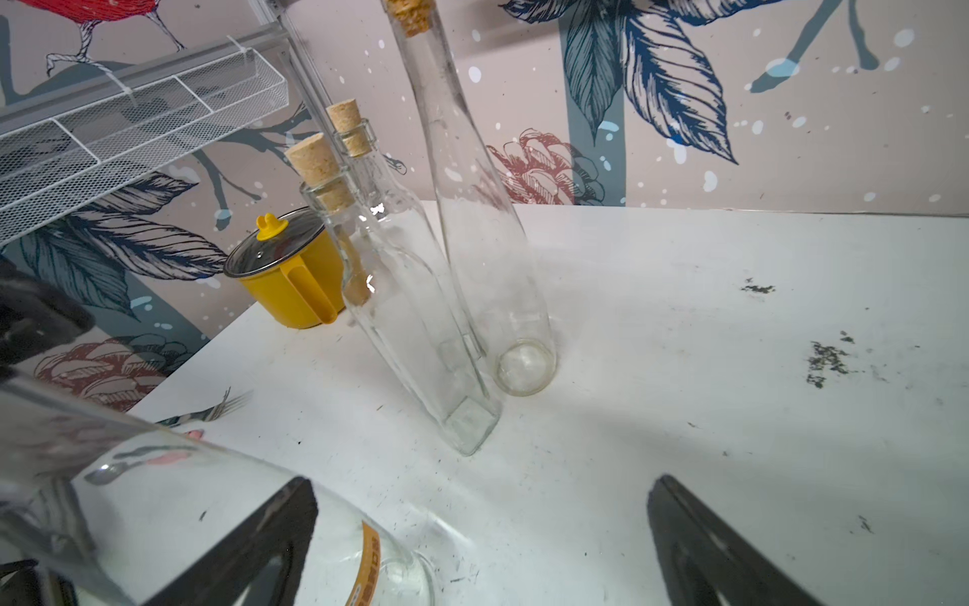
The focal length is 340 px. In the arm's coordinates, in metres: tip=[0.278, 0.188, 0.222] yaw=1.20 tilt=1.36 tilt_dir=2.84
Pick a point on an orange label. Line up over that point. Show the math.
Orange label: pixel (365, 586)
Going straight down, the gripper lands: below the image
Gap right in the image ≈ -0.091 m
Gap up in the image ≈ 0.005 m
Image right, in the arm's axes = (cos(yaw), sin(yaw)) = (cos(1.20), sin(1.20)) = (0.362, 0.932)
Image up, in the arm's axes = (-sin(yaw), cos(yaw)) = (-0.932, 0.362)
Move = gap right × image right + gap up × image up = -0.091 × (0.362, 0.932) + 0.005 × (-0.932, 0.362) = (-0.038, -0.083) m
New position = tip + move = (0.278, 0.188) + (-0.038, -0.083) = (0.240, 0.105) m
Length of the move = √((-0.038)² + (-0.083)²) = 0.091 m
Already lined up (within 0.02 m)? 0.091 ≥ 0.02, so no
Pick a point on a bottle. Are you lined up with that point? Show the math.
Bottle: pixel (395, 299)
Going straight down, the gripper lands: below the image
Gap right in the image ≈ -0.067 m
Gap up in the image ≈ 0.128 m
Image right, in the arm's axes = (cos(yaw), sin(yaw)) = (cos(1.20), sin(1.20)) = (0.362, 0.932)
Image up, in the arm's axes = (-sin(yaw), cos(yaw)) = (-0.932, 0.362)
Move = gap right × image right + gap up × image up = -0.067 × (0.362, 0.932) + 0.128 × (-0.932, 0.362) = (-0.144, -0.016) m
New position = tip + move = (0.278, 0.188) + (-0.144, -0.016) = (0.134, 0.172) m
Length of the move = √((-0.144)² + (-0.016)²) = 0.145 m
Lined up (within 0.02 m)? 0.145 ≥ 0.02, so no
